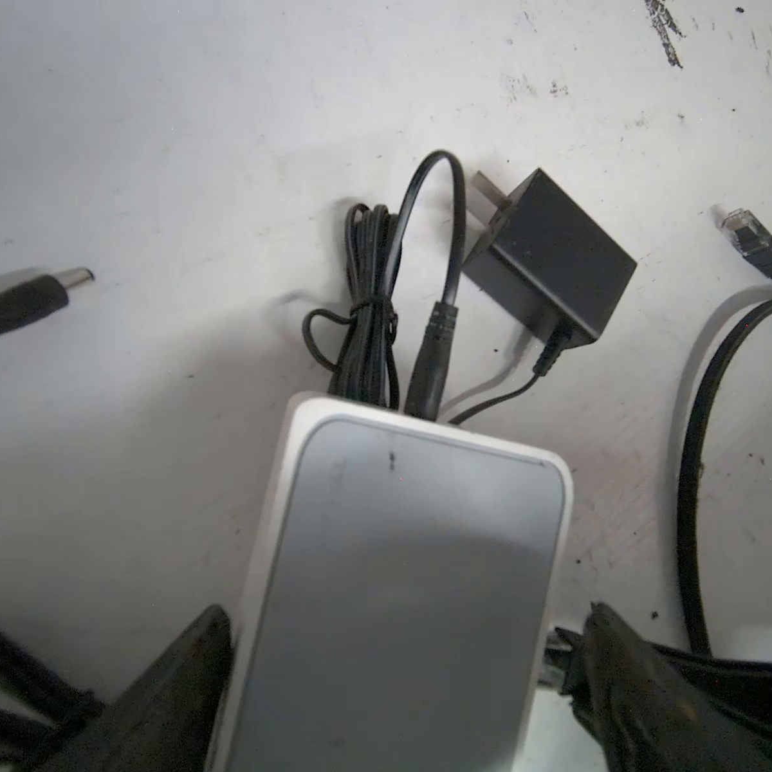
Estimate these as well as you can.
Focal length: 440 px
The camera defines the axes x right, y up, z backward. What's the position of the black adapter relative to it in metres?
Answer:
(0.045, 0.035, -0.142)
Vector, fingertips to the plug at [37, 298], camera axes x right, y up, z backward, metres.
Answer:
(-0.090, 0.069, -0.012)
